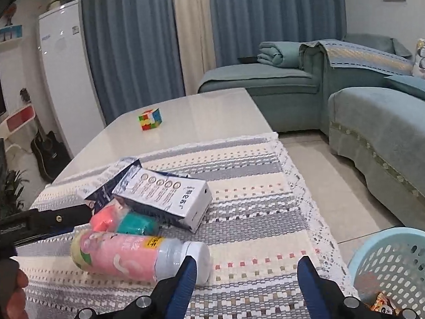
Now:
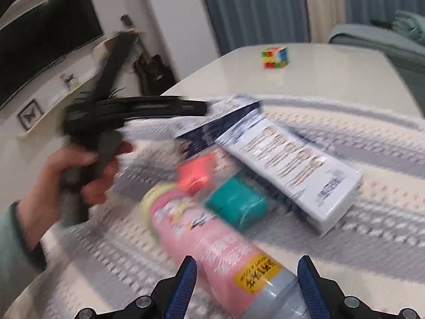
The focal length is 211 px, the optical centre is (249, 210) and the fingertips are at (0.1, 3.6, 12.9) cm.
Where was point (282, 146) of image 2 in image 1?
[154, 183]
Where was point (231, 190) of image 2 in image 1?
[129, 221]
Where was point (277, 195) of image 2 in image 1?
[159, 215]
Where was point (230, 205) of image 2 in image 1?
[131, 230]
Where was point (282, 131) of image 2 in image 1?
[153, 174]
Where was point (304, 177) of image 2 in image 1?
[170, 196]
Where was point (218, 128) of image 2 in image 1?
[113, 186]
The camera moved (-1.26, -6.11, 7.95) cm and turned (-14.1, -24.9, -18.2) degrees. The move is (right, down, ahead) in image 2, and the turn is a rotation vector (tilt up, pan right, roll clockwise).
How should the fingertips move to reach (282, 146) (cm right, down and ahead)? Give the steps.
Same point in image 1: (154, 183)
Lens distortion: too large to triangulate
Depth ≈ 17.6 cm
Right of the camera ≈ 2.9 cm
Down from the camera ≈ -5.6 cm
Offset = (right, down, depth) - fingertips = (2.9, -5.6, 17.6) - (0.1, 3.6, 12.9) = (2.8, -9.2, 4.7) cm
Between the fingers? no
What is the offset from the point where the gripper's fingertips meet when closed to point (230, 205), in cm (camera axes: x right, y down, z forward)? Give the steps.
Same point in image 1: (131, 230)
Lens distortion: noticeable, but triangulation still works here
Corrected for the turn = (131, 230) rotated by (14.1, 24.9, 18.2) degrees = (238, 158)
Disparity in y = 158 - 205 = -47 px
Pixels from centre = 158 - 210 = -52 px
Depth = (focal length × move down - pixels from centre × move ahead) / disparity = (211 × (-6.11) - (-52) × 7.95) / (-47) = (-1289.21 - (-413.4)) / (-47) = -875.81 / (-47) = 18.6 cm
Right of the camera = (x - centre x) × depth / focal length = (230 - 249) × 18.6 / 211 = -1.7 cm
Down from the camera = (y - centre y) × depth / focal length = (205 - 210) × 18.6 / 211 = -0.4 cm
Offset = (right, down, depth) - fingertips = (-1.7, -0.4, 18.6) - (0.1, 3.6, 12.9) = (-1.8, -4.0, 5.7) cm
Between the fingers? no
